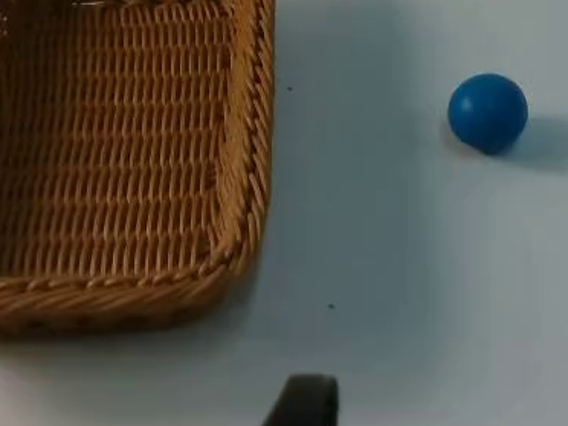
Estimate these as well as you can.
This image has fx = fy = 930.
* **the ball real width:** 0.042 m
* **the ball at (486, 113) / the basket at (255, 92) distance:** 0.123 m
